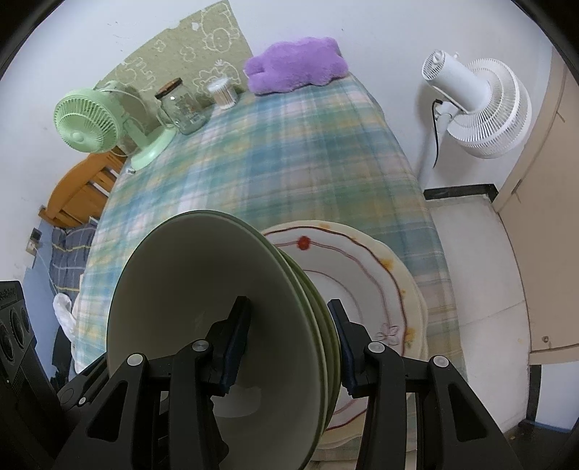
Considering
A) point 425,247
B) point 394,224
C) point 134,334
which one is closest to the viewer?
point 134,334

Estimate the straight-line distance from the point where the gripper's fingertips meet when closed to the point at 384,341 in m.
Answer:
0.081

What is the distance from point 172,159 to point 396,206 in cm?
45.5

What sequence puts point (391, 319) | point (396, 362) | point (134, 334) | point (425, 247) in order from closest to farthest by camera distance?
point (396, 362) → point (134, 334) → point (391, 319) → point (425, 247)

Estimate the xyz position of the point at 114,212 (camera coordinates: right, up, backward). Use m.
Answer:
(-0.436, 0.089, -0.432)

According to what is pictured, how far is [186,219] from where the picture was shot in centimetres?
9.3

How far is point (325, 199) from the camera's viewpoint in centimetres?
26.5

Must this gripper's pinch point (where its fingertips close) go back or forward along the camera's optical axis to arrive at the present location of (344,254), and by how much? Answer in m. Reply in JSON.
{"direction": "forward", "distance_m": 0.052}

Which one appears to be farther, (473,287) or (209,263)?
(473,287)

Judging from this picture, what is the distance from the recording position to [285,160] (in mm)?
314

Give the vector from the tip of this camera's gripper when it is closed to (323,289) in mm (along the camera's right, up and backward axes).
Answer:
(31, -1, -67)

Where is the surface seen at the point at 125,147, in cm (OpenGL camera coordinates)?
(-57.8, 35.5, -57.7)

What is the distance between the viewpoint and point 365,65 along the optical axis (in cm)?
40.6

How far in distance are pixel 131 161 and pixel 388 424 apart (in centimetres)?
71.5

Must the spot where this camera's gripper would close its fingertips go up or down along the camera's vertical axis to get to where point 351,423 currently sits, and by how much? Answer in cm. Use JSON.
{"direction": "down", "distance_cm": 9.5}

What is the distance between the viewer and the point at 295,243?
19.8 centimetres

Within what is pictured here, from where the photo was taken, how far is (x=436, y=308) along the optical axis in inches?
7.04

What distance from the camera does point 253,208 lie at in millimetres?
292

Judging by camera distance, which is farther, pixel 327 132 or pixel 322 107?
pixel 322 107

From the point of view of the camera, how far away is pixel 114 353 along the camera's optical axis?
90mm

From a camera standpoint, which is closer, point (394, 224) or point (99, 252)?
point (394, 224)

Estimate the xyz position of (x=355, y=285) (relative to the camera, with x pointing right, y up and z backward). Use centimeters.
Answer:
(5.7, -3.2, -17.8)

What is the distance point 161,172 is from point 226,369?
1.587 ft

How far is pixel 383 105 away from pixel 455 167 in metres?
0.510

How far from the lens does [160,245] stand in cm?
10.2

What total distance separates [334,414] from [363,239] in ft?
0.471

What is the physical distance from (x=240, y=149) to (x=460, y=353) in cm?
43.2
